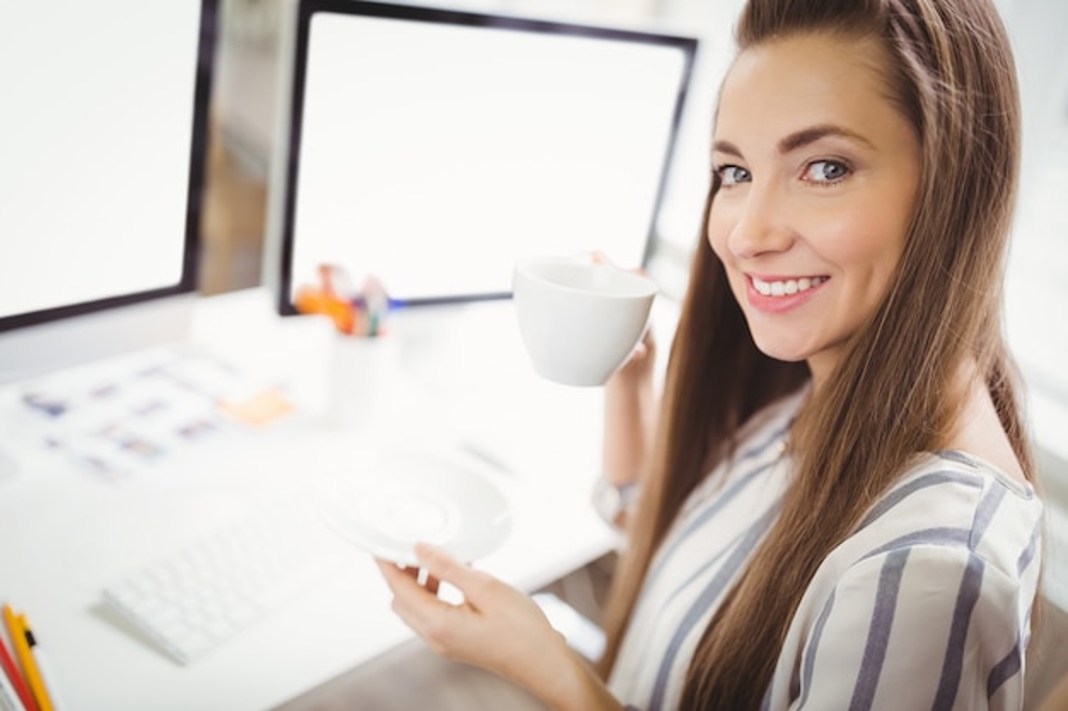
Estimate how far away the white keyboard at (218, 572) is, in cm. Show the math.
Edges: (135, 630), (316, 524)
True span ≈ 17.1 cm
Span in the image = sqrt((316 - 135)^2 + (630 - 524)^2) = 210 px
Focal length ≈ 850 px
Distance = focal length * true span / span in the image = 850 * 17.1 / 210 = 69.2 cm
